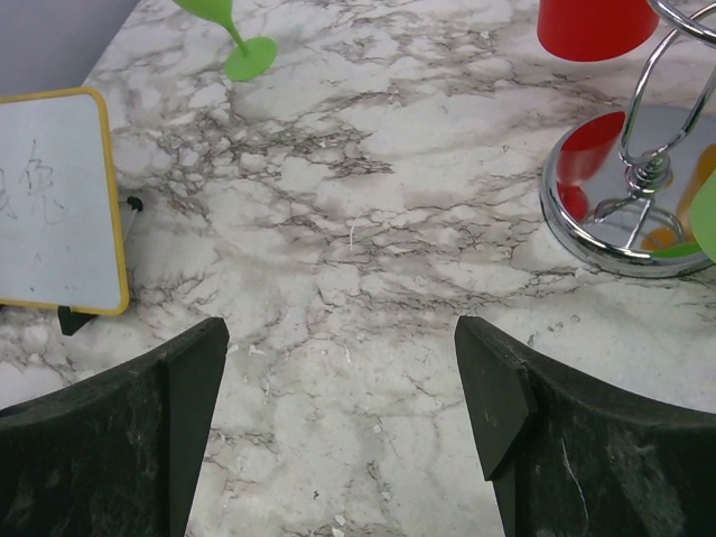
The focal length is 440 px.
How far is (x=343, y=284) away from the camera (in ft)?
1.282

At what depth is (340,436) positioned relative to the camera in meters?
0.337

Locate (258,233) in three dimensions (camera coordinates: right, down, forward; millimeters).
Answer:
(-100, -35, 444)

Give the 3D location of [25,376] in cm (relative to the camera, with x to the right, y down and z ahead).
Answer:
(-35.3, 11.4, 46.4)

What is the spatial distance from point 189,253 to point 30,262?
165 millimetres

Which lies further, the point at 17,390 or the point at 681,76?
the point at 17,390

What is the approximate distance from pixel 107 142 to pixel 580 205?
0.405 m

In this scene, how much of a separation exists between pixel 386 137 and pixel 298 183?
0.328ft

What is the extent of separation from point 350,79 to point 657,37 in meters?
0.297

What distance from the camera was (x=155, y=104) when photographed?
59.1 cm

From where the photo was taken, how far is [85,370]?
1.450 ft

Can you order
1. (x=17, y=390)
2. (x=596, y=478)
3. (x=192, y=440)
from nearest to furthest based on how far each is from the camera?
(x=596, y=478) → (x=192, y=440) → (x=17, y=390)

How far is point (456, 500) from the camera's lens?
295 mm

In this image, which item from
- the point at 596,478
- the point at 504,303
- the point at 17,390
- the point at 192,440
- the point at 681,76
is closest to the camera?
the point at 596,478

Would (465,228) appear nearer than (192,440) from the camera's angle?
No

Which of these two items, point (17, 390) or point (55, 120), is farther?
point (17, 390)

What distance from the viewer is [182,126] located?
0.553 meters

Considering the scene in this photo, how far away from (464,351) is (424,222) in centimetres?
26.0

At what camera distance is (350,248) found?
1.324 feet

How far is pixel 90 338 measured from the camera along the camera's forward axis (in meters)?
0.458

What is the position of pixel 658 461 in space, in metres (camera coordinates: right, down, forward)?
(0.036, 0.023, 0.052)

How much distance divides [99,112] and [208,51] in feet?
0.878

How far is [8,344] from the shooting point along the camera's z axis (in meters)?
0.491
